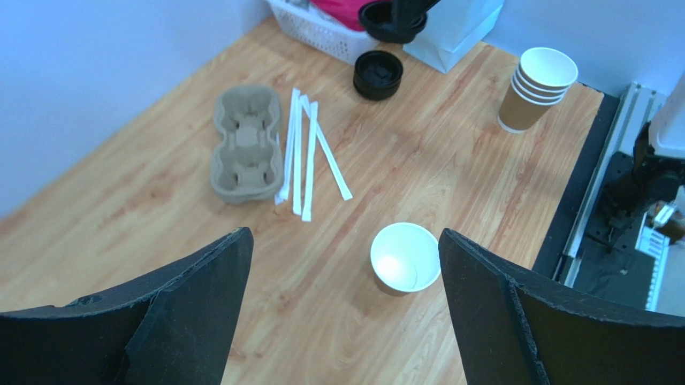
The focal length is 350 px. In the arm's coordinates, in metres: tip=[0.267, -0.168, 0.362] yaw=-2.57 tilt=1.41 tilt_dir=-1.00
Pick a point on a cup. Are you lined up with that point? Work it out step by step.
Cup: pixel (405, 257)
Where the gripper would land if it went straight down: (344, 347)
Error right in the picture ≈ 0.081 m
Error up in the picture ≈ 0.108 m
Picture right, in the arm's axes = (cos(yaw), sin(yaw)) = (cos(-2.57), sin(-2.57)) = (-0.841, -0.541)
Picture up, in the arm's axes = (-sin(yaw), cos(yaw)) = (0.541, -0.841)
Move = error right × picture right + error up × picture up = 0.081 × (-0.841, -0.541) + 0.108 × (0.541, -0.841) = (-0.010, -0.135) m
New position = tip + move = (0.267, -0.168) + (-0.010, -0.135) = (0.257, -0.303) m
Length of the move = √((-0.010)² + (-0.135)²) = 0.135 m
Lined up (within 0.02 m)? 0.135 ≥ 0.02, so no
